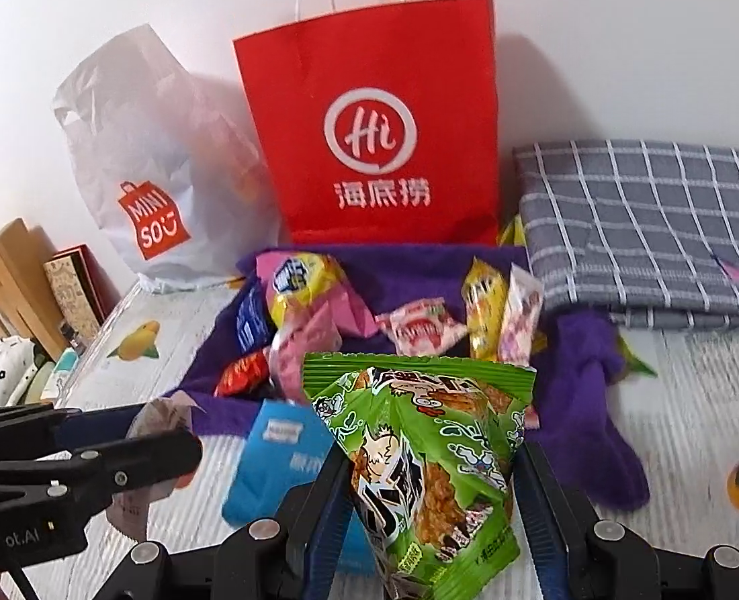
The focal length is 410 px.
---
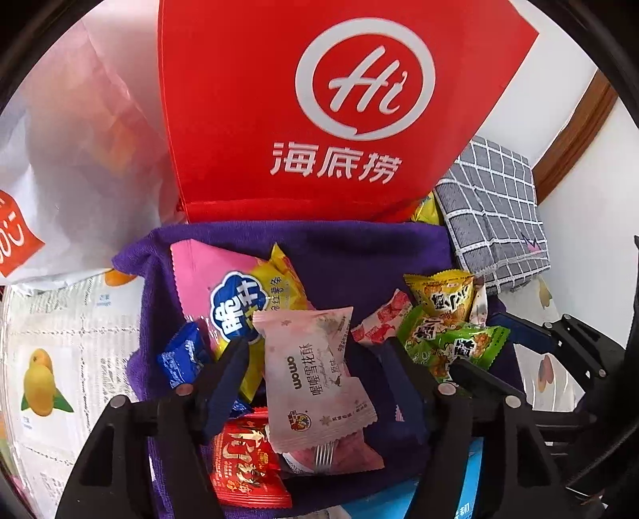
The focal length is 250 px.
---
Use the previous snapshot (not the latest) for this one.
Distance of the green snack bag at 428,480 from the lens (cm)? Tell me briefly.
It's about 8.4 centimeters away.
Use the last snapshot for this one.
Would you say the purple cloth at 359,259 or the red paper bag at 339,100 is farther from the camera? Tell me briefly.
The purple cloth, it's more distant.
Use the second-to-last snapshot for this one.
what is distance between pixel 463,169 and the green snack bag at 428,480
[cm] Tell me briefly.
Estimated: 32.3 centimeters.
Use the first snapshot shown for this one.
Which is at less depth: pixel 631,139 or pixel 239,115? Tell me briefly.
I'd say pixel 631,139.
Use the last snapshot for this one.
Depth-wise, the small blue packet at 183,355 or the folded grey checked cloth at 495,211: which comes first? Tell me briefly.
That's the small blue packet.
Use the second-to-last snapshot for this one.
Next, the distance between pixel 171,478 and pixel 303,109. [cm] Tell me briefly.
32.2 centimeters
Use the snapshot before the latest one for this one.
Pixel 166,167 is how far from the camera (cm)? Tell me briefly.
About 37.3 centimeters from the camera.
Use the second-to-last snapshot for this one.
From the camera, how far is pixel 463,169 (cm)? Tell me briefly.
Around 35.6 centimeters.
